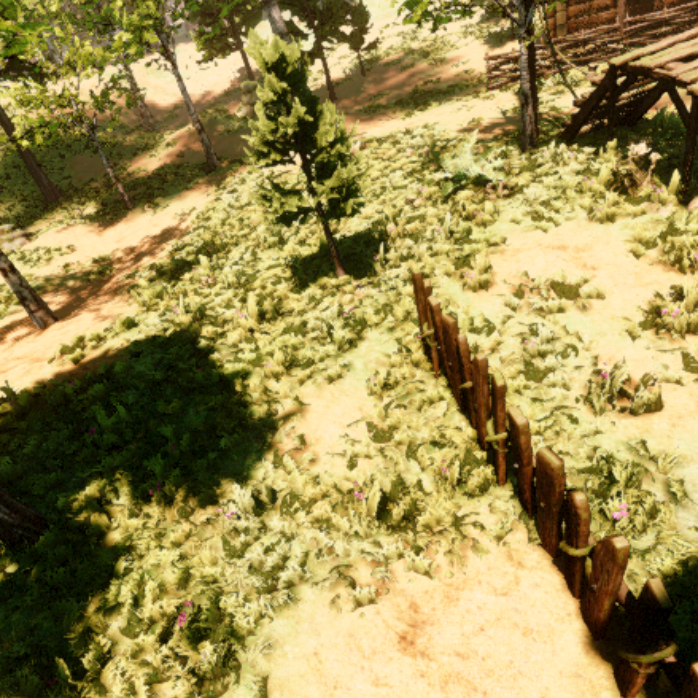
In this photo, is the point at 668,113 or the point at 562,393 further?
the point at 668,113

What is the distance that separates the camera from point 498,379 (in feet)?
14.3

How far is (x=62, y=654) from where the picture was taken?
4.24 m

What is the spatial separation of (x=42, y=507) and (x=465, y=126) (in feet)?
44.3

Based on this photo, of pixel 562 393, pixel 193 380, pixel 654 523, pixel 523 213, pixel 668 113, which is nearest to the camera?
pixel 654 523

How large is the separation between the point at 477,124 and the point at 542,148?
3853 mm

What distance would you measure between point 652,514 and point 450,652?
2.18 meters

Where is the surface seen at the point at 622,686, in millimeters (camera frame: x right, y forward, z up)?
(1940, 3466, -2403)

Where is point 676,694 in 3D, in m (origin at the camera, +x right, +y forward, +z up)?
(2.39, 3.57, -2.53)

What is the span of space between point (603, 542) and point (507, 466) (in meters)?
2.11

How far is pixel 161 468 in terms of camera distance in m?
5.46

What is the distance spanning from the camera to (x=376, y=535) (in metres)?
4.93

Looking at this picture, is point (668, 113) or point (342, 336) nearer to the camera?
point (342, 336)

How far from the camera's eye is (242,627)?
420cm

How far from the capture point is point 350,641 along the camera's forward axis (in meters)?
4.15

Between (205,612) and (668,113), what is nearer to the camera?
(205,612)

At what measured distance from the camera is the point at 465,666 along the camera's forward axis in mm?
3861

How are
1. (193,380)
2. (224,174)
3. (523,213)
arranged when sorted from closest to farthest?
1. (193,380)
2. (523,213)
3. (224,174)

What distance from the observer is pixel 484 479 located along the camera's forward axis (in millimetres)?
5084

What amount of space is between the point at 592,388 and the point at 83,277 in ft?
42.8

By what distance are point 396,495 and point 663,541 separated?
2.37 m

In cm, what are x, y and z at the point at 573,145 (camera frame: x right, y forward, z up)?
(442, 1052, 396)

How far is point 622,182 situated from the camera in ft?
28.3
